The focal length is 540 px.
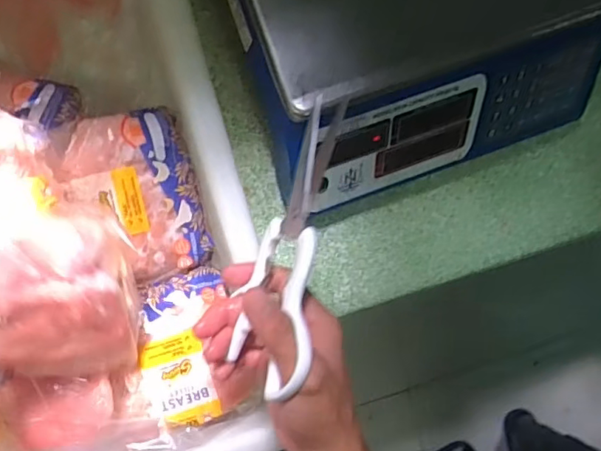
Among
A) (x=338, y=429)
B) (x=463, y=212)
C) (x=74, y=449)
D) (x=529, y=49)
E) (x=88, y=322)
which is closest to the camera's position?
(x=338, y=429)

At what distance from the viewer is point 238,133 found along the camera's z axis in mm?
548

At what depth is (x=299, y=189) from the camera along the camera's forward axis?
1.207 ft

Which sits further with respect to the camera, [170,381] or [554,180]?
[554,180]

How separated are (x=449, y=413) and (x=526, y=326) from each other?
1.055 ft

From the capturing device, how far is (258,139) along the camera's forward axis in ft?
1.806

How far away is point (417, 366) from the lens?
1.570m

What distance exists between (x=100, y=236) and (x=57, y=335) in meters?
0.080

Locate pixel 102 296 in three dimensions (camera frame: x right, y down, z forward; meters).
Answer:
(-0.145, 0.052, 0.382)

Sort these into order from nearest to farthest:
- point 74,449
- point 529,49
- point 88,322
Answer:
1. point 88,322
2. point 74,449
3. point 529,49

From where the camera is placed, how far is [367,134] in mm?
500

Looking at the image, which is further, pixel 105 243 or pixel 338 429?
pixel 105 243

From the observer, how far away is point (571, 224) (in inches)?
25.02

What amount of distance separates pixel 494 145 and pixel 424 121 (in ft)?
0.361

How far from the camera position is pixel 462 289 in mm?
1561

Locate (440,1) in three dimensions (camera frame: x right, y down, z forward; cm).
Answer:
(11.1, -18.0, 48.1)

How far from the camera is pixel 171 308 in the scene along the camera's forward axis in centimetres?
47.2

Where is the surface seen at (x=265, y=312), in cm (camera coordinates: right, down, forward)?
(-2.1, 5.2, 31.9)

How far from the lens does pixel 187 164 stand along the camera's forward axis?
18.98 inches

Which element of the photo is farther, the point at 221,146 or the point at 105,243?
the point at 221,146

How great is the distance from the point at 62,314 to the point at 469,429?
4.810ft

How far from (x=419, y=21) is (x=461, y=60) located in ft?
0.154

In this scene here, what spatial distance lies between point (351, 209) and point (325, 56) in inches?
6.75
